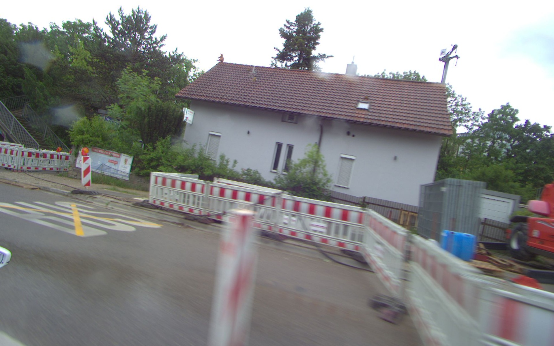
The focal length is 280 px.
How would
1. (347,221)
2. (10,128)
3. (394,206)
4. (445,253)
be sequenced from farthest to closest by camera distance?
(10,128), (394,206), (445,253), (347,221)

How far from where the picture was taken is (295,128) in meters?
14.5

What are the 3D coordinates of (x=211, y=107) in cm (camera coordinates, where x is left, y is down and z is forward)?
(374, -395, 1590)

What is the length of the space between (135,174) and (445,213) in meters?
13.2

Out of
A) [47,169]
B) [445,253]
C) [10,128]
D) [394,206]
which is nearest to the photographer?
[445,253]

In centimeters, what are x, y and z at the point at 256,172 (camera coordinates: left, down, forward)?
(106, -39, 1363)

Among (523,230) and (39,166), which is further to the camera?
(39,166)

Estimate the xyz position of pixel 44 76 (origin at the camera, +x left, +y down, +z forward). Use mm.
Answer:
(17310, -7472, 21124)

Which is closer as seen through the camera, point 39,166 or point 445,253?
point 445,253

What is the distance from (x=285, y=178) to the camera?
44.1ft

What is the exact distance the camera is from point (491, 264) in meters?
6.93

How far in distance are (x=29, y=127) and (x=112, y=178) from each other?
1224 cm

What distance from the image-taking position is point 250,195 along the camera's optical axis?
7.46m

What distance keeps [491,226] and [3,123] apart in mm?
28014

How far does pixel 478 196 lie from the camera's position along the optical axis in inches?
297

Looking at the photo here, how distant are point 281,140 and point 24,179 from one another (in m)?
11.2

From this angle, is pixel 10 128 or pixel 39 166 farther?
pixel 10 128

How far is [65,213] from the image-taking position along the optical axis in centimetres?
731

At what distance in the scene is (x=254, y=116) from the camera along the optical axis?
1511 centimetres

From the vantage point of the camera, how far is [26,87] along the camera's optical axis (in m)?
20.5

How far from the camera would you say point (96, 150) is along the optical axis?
14.5 meters

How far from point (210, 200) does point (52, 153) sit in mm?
14077

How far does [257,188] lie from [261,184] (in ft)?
0.92
